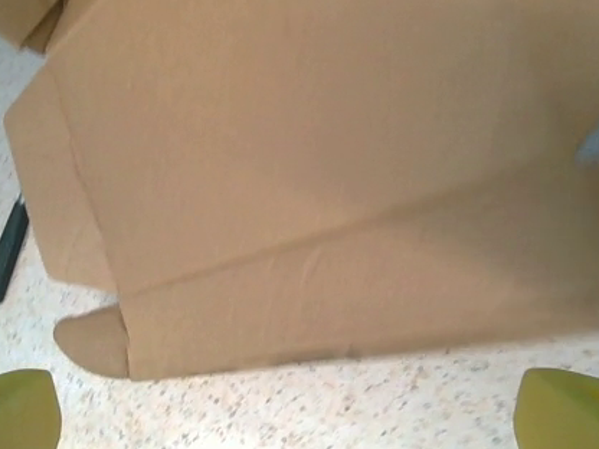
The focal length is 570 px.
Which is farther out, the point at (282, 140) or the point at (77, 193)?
the point at (77, 193)
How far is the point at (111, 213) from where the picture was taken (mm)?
around 318 millimeters
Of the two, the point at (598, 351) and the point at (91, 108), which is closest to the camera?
the point at (598, 351)
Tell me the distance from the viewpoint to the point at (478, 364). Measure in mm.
around 279 millimeters
